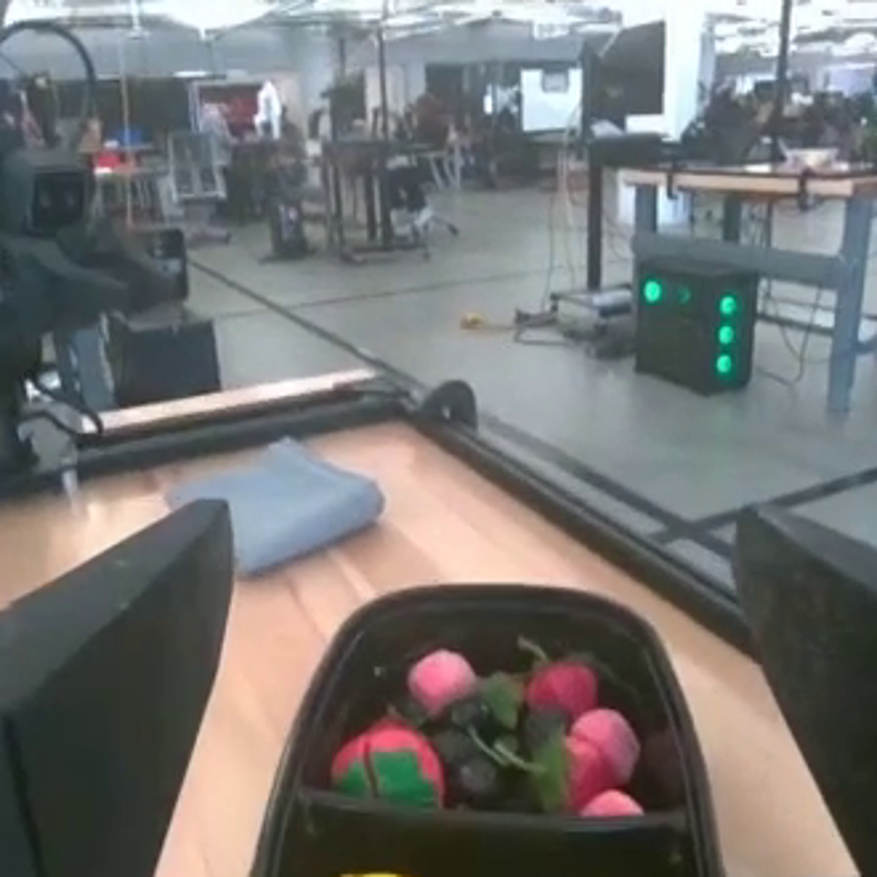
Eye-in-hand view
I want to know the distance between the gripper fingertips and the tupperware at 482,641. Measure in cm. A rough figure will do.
34 cm
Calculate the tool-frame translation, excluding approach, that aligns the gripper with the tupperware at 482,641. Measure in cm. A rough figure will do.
3 cm to the right, 20 cm down
